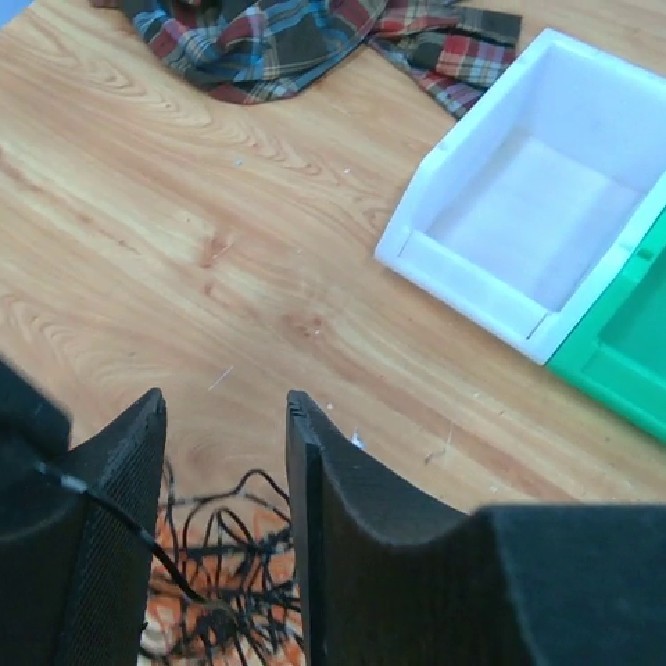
Straight-line range from the fingertips to the plaid cloth located at (x=250, y=49): 404 mm.
